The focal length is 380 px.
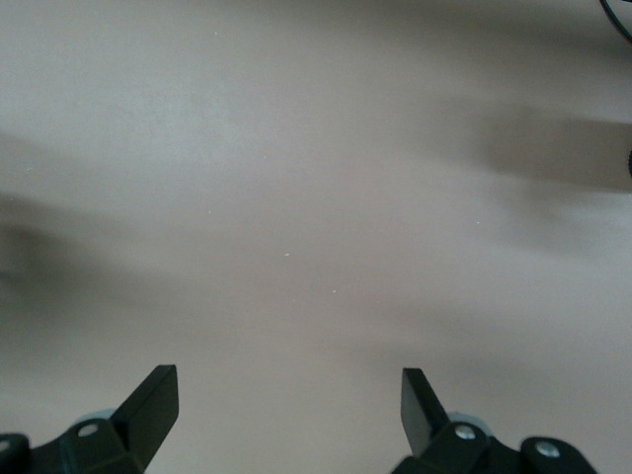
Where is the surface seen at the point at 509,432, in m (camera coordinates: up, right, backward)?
(-0.302, 0.298, -0.591)

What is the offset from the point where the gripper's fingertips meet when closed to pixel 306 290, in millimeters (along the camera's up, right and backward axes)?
(-19, -7, -413)

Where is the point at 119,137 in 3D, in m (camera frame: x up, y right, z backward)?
(0.149, -0.293, -0.560)

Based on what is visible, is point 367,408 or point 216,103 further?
point 367,408

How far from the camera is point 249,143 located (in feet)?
1.82

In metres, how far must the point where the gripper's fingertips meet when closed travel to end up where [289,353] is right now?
0.44

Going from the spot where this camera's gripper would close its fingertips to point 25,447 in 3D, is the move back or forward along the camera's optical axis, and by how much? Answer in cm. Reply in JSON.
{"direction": "back", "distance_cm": 5.7}

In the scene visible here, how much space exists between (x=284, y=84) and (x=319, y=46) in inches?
2.80

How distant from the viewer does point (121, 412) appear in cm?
11.7

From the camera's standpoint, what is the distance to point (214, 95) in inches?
21.63

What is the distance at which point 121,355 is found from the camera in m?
0.60

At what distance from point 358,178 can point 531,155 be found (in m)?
0.25

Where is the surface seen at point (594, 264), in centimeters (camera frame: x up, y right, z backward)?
(-3.8, 40.8, -55.9)

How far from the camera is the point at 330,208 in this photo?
0.56m

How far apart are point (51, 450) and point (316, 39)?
1.818ft

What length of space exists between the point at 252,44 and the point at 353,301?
0.40 meters

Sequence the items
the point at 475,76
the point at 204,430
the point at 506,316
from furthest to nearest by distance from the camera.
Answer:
the point at 204,430 → the point at 506,316 → the point at 475,76

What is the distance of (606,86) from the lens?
0.53m

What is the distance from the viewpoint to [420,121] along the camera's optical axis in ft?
1.79

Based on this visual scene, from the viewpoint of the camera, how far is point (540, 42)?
1.731 ft

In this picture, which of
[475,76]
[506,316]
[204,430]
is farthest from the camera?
[204,430]

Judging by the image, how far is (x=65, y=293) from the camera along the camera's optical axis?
58.9 centimetres

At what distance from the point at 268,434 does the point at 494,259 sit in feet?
1.46

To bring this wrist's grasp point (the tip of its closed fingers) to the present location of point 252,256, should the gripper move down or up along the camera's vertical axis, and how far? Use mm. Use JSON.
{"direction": "up", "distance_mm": 33}

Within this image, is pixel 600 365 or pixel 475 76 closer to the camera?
pixel 475 76

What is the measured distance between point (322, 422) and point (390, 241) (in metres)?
0.30
